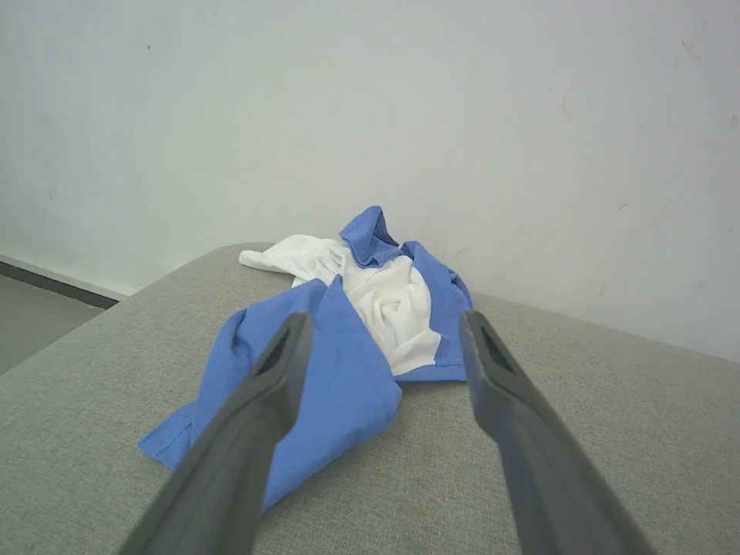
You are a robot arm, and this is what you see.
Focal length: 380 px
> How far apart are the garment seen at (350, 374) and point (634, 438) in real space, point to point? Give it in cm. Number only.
22.2
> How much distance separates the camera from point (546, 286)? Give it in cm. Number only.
59.2
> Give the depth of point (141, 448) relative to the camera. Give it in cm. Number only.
23.5
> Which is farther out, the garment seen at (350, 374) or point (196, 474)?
garment seen at (350, 374)
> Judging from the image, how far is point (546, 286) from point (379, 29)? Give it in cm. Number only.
45.5
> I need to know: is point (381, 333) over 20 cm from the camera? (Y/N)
Y
